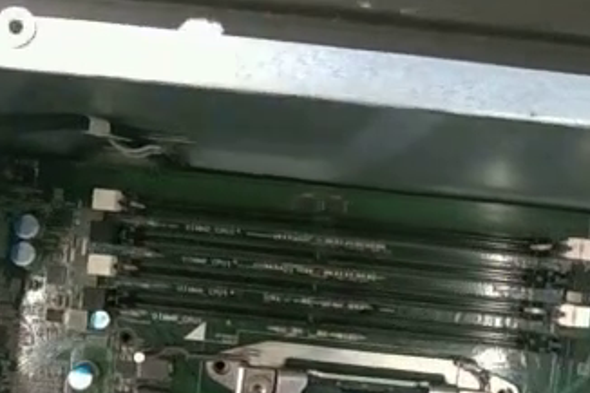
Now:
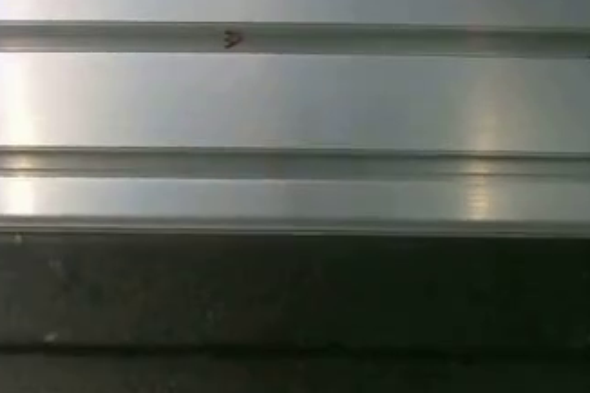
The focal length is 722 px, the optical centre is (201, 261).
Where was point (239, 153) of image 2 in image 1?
hidden
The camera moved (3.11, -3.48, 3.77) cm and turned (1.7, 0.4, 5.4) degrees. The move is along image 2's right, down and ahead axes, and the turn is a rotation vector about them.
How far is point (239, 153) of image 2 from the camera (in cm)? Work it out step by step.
Same point in image 1: hidden, so can't triangulate
Depth ≈ 23.4 cm
